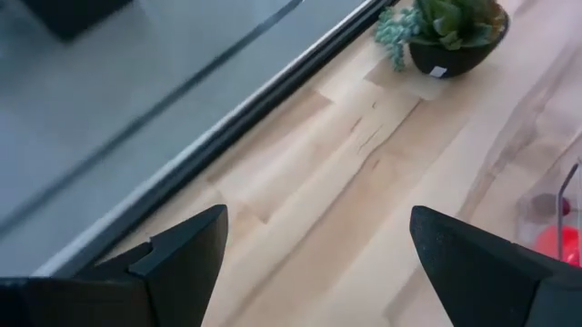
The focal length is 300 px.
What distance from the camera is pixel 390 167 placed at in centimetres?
30.9

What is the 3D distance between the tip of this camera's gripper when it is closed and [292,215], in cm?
19.0

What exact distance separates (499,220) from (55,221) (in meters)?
1.695

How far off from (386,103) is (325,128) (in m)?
0.081

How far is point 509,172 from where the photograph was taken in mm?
290

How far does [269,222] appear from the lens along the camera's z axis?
0.974 feet

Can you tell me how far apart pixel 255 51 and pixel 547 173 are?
1671mm

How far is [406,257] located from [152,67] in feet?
6.345

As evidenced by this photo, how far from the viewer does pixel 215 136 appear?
0.343 m

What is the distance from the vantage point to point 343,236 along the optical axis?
0.280m

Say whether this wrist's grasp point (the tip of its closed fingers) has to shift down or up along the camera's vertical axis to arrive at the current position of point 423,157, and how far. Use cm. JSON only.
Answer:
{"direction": "up", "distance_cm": 2.8}

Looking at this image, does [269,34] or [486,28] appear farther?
[269,34]

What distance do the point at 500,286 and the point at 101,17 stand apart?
2686 mm

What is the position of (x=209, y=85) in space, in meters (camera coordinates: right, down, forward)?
(-0.469, -0.450, 1.643)

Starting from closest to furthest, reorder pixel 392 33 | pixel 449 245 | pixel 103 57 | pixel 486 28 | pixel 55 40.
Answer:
pixel 449 245 < pixel 486 28 < pixel 392 33 < pixel 103 57 < pixel 55 40

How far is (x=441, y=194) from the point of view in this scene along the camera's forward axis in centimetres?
28.7

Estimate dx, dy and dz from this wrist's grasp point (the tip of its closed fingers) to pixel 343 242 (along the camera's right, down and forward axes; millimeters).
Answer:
(37, 53, 168)

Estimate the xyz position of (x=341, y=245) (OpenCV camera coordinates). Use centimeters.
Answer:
(4.5, 7.5, 27.6)

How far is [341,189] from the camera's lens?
30.4 centimetres

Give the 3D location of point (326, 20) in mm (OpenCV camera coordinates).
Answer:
(199, -892, 1791)

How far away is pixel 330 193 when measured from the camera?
30.3 cm

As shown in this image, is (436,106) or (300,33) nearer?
(436,106)

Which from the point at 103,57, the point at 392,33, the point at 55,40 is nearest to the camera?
the point at 392,33

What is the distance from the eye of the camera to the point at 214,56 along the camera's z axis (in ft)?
5.779

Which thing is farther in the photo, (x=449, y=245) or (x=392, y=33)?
(x=392, y=33)

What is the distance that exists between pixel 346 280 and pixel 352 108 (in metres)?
0.196

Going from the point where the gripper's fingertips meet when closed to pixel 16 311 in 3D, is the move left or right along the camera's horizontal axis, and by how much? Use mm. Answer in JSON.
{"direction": "left", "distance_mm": 44}
